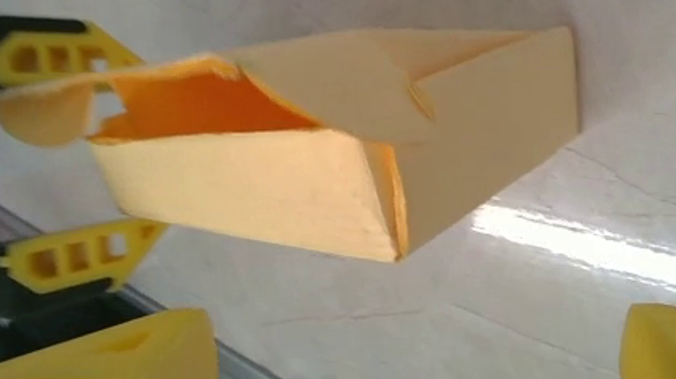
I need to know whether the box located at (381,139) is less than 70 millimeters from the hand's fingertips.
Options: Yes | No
Yes

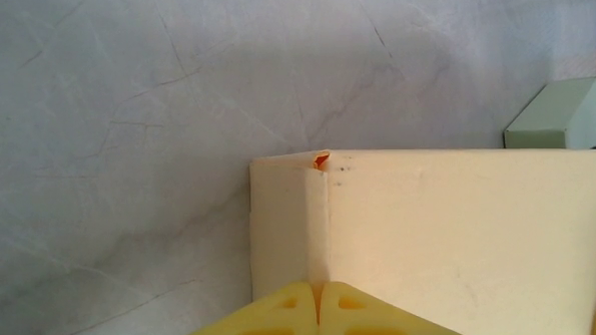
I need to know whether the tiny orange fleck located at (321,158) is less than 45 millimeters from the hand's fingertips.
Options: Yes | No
Yes

